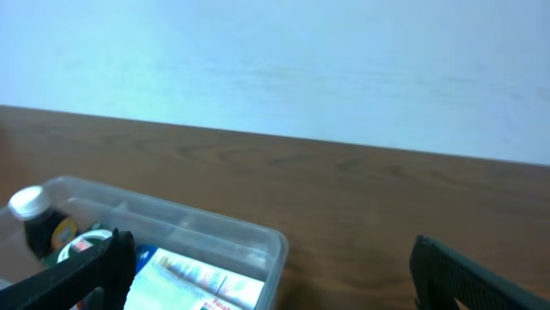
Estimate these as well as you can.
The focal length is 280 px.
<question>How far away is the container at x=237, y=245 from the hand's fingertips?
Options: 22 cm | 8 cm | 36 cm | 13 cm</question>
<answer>22 cm</answer>
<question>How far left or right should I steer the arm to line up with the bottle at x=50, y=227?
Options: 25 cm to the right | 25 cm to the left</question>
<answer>25 cm to the left</answer>
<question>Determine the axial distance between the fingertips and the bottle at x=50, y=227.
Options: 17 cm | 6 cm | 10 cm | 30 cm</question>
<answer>17 cm</answer>
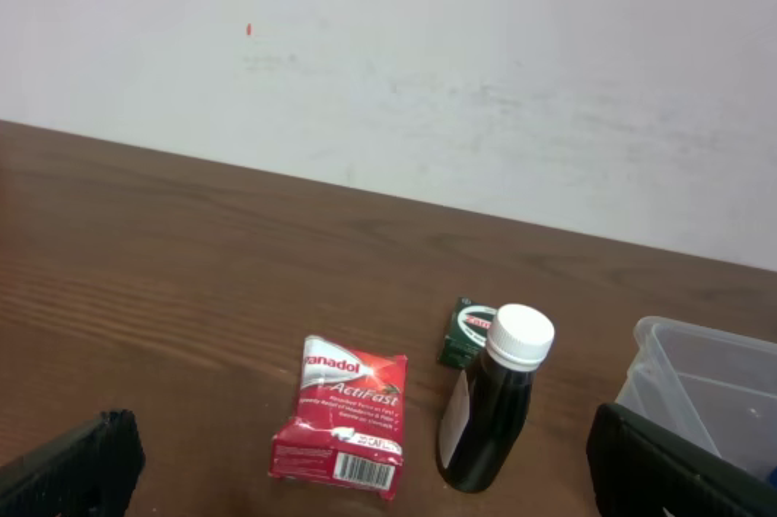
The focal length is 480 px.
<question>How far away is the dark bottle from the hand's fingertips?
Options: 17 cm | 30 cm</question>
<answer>17 cm</answer>
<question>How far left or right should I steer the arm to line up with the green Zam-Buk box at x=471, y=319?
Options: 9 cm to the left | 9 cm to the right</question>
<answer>9 cm to the right</answer>
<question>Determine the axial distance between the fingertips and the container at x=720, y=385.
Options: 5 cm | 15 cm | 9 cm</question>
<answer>15 cm</answer>
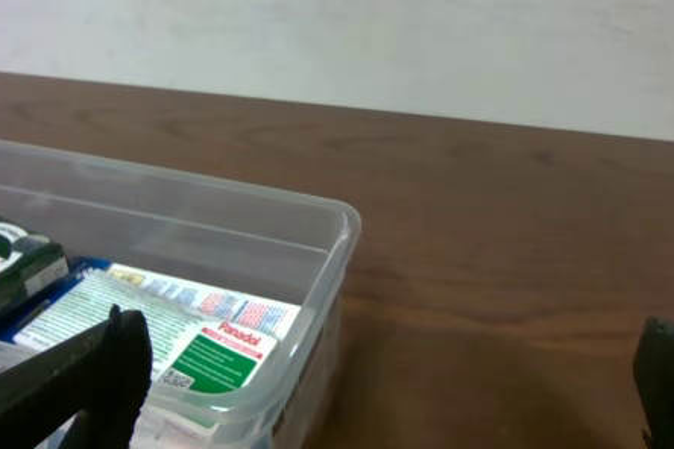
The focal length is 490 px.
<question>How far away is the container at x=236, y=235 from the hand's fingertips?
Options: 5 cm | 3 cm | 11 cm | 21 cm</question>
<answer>21 cm</answer>
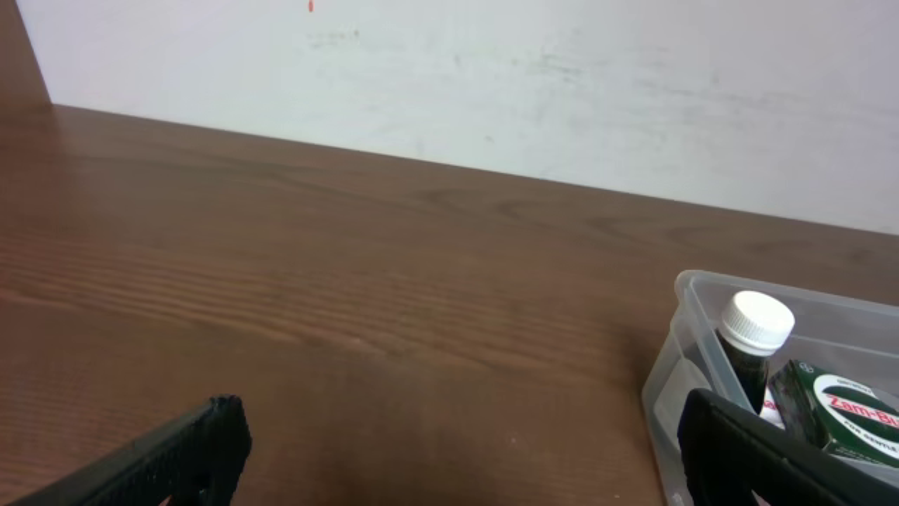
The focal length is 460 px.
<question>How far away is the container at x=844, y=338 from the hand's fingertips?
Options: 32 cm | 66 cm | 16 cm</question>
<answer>32 cm</answer>
